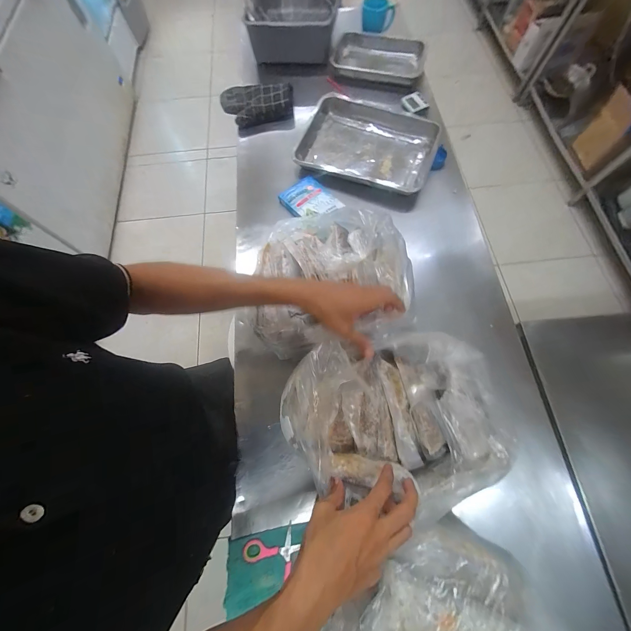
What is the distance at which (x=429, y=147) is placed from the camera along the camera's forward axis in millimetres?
817

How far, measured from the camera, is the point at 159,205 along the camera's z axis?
6.304ft

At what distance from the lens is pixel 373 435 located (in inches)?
16.82

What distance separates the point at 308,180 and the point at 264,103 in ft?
1.21

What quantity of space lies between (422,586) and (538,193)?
261.3cm

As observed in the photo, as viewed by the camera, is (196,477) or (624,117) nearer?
(196,477)

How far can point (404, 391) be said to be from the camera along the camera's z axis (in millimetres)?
439

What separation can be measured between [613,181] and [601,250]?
446 millimetres

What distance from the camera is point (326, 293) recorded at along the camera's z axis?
36.7cm

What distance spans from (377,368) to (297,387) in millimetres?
139

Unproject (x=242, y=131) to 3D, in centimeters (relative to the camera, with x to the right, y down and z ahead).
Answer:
(-24.1, -60.4, 87.9)

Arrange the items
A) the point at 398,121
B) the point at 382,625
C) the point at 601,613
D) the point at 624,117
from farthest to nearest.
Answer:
the point at 624,117 > the point at 398,121 > the point at 601,613 > the point at 382,625

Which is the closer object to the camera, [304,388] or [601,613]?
[304,388]

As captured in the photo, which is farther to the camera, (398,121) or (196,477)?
(398,121)

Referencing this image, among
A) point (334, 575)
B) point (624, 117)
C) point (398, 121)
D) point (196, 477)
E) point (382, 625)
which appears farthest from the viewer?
point (624, 117)

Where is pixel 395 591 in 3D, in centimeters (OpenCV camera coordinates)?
(9.0, 30.9, 30.1)

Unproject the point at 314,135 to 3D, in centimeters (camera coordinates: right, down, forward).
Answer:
(-0.2, -57.3, 85.3)

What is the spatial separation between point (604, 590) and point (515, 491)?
179 mm

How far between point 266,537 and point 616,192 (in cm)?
266.7

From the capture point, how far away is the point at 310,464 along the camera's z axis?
1.296ft

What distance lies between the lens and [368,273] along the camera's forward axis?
0.47 metres

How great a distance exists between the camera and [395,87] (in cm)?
92.6

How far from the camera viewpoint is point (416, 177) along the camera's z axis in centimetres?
77.0
